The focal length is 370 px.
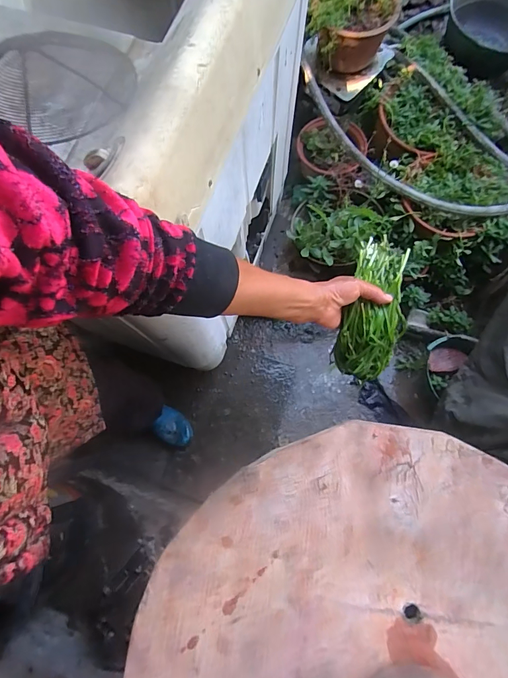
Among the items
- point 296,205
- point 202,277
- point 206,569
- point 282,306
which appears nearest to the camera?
point 202,277

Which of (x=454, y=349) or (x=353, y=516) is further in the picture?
(x=454, y=349)

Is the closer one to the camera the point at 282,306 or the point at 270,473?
the point at 282,306

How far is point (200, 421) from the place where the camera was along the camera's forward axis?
1.24 meters

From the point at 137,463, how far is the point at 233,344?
0.48 meters

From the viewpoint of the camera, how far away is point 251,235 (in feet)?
3.97

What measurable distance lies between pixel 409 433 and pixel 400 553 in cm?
15.5

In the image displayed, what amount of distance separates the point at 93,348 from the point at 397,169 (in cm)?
107.0

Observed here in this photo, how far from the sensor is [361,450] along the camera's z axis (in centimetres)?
54.0

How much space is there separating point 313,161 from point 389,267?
0.87 meters

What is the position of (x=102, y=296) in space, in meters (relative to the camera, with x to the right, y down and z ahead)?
(-0.106, -0.030, 0.262)

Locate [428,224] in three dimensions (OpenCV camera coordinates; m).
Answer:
(0.531, -0.348, 1.111)

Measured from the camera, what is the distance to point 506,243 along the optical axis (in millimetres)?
1064

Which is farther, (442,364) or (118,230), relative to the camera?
(442,364)

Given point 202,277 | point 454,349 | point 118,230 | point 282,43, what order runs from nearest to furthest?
1. point 118,230
2. point 202,277
3. point 282,43
4. point 454,349

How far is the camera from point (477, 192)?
1.11 m

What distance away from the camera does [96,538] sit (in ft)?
3.20

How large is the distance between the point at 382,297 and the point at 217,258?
248mm

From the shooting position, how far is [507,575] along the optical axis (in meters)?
0.50

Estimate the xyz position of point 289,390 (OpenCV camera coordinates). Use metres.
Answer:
(0.117, 0.168, 1.239)

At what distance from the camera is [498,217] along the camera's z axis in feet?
3.54

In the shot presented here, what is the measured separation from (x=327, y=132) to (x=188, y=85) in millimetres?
973

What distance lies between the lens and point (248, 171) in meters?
0.70
